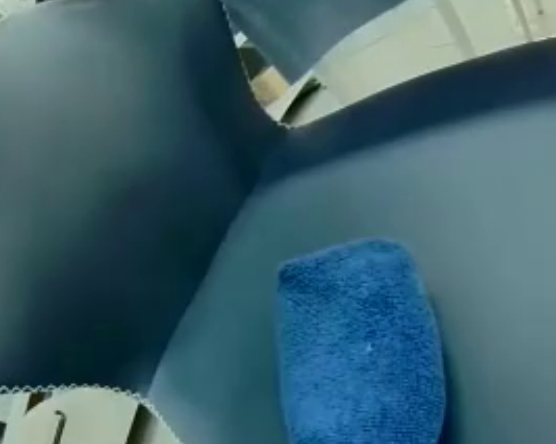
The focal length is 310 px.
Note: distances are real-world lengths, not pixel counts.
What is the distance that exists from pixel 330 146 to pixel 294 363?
0.24m

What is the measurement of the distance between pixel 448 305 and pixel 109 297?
303 mm

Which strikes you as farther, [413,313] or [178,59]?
[178,59]

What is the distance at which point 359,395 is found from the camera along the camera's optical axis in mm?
87

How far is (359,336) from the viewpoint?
3.88 inches

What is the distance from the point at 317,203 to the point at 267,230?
0.200 ft

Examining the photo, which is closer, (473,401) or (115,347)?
(473,401)

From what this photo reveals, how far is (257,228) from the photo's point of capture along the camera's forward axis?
317mm

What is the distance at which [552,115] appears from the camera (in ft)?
0.45

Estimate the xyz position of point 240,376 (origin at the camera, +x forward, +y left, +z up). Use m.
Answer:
(0.209, 0.031, -0.107)

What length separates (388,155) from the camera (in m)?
0.23

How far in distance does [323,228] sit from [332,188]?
4.1 cm

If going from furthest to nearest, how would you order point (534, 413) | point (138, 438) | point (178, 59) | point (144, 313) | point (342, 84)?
point (138, 438) > point (342, 84) > point (178, 59) > point (144, 313) > point (534, 413)

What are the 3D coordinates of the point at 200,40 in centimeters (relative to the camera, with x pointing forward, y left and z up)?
(36.8, 9.4, 20.9)

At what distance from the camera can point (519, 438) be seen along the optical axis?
0.222 feet

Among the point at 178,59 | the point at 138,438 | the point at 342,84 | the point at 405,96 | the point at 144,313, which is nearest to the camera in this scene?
the point at 405,96

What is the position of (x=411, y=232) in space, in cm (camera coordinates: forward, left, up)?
(16.6, -7.3, -0.4)

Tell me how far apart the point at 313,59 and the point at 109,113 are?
0.28 meters

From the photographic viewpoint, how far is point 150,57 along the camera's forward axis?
0.35 meters

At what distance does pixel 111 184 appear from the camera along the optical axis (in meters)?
0.32

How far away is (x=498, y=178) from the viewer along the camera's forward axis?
5.55 inches

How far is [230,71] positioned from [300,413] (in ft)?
1.30
